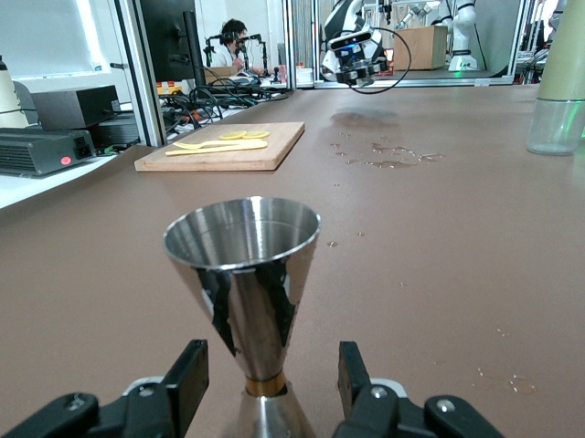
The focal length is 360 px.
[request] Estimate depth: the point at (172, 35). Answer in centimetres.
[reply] 126.1 centimetres
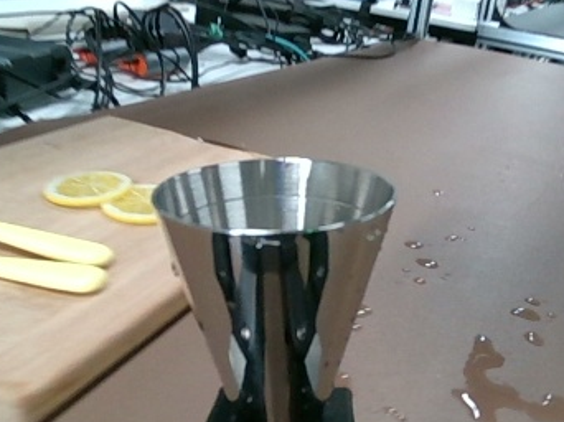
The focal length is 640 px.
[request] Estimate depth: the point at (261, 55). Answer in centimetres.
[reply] 108.9 centimetres
